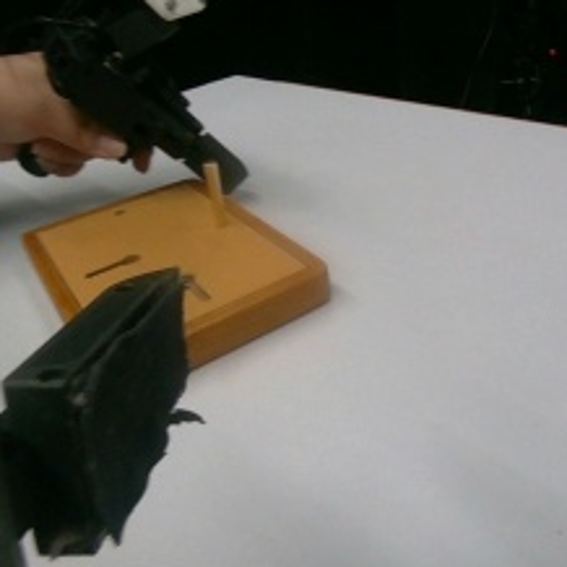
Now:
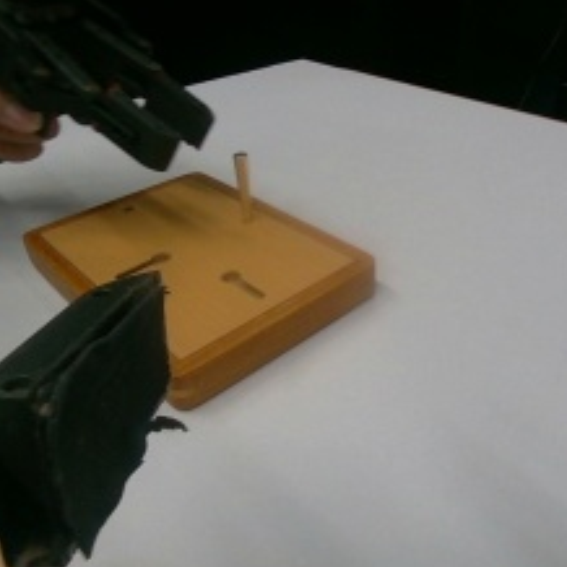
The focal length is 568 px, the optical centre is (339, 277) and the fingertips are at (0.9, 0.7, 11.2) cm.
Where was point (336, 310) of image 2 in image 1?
[285, 315]
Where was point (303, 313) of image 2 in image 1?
[243, 317]
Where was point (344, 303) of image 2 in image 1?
[294, 308]
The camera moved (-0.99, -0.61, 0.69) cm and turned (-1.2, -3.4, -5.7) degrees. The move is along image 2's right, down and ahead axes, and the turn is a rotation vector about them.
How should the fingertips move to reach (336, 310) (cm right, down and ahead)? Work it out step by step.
Same point in image 1: (285, 315)
Lens distortion: small
With the camera's turn undone = (285, 315) rotated by (1.2, 3.4, 5.7) degrees = (316, 299)
Disparity in x = 316 − 336 = -20 px
Pixels from centre = 316 − 339 = -23 px
Depth = (focal length × move right − pixels from centre × move ahead) ÷ disparity = (568 × (-0.99) − (-23) × 0.69) ÷ (-20) = (-562.32 − (-15.87)) ÷ (-20) = -546.45 ÷ (-20) = 27.3 cm
Right of the camera = (x − centre x) × depth ÷ focal length = (336 − 339) × 27.3 ÷ 568 = -0.1 cm
Down from the camera = (y − centre y) × depth ÷ focal length = (310 − 277) × 27.3 ÷ 568 = 1.6 cm
From the fingertips = (right, down, depth) − fingertips = (-0.1, 1.6, 27.3) − (0.9, 0.7, 11.2) = (-1.0, 0.9, 16.1) cm
If I closed now, would that point be between the fingertips? no
